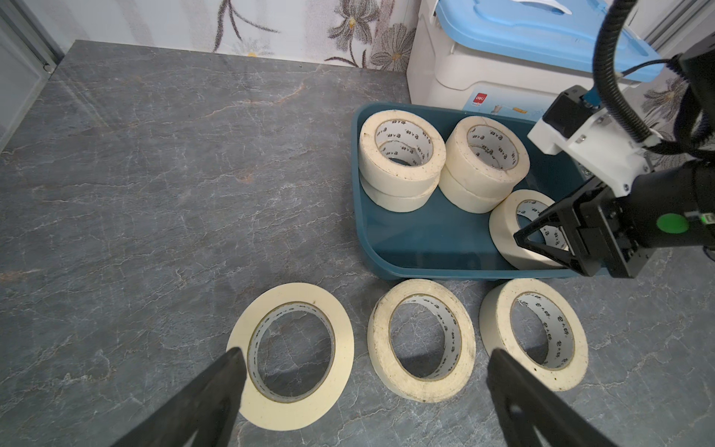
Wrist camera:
[request] Up or down, going by the wrist camera, to point the end effector at the roll @ (274, 412)?
[reply] In the wrist camera image, pointing straight at the roll @ (274, 412) requires the gripper to move down.
[request] How much lateral travel brings the tool tip in line with the roll @ (274, 412)? Roughly is fine.
[reply] Seen from the wrist camera, the roll @ (274, 412) is offset from the fingertips by 76 mm left.
[request] in gripper frame, up/down to the light-blue lid? Roughly is fine.
[reply] Viewed through the wrist-mounted camera, the light-blue lid is displaced vertically from the gripper's boresight by 148 mm up.
[request] Lateral shift needed to align the end effector with the light-blue lid? Roughly is fine.
[reply] The horizontal offset in the image from the tool tip to the light-blue lid is 242 mm right.
